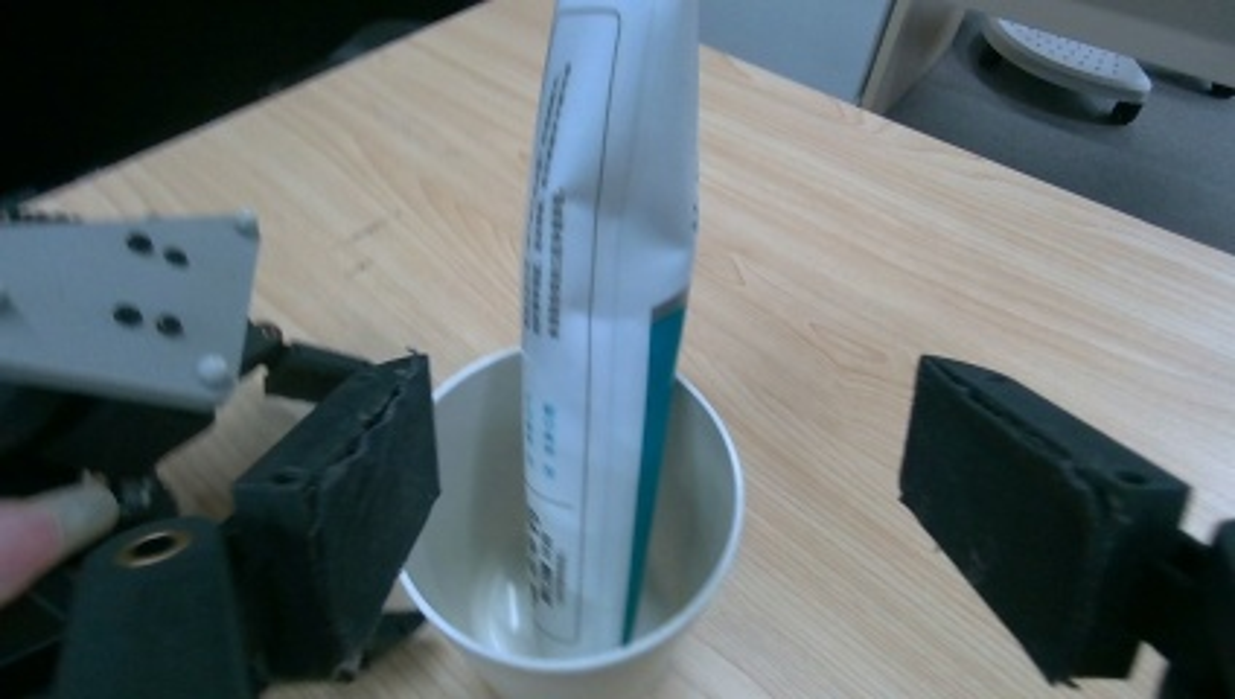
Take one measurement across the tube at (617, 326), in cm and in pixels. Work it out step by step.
True span ≈ 3.4 cm
Endpoints: (523, 318), (680, 332)
Span in the image = sqrt((680 - 523)^2 + (332 - 318)^2) = 158 px
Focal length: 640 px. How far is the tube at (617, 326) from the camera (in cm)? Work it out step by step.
Distance from the camera = focal length * true span / span in the image = 640 * 3.4 / 158 = 13.8 cm
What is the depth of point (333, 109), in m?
0.397
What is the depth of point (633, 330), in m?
0.134
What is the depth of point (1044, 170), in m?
1.363
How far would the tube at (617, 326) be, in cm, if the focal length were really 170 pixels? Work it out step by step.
Distance from the camera = focal length * true span / span in the image = 170 * 3.4 / 158 = 3.7 cm
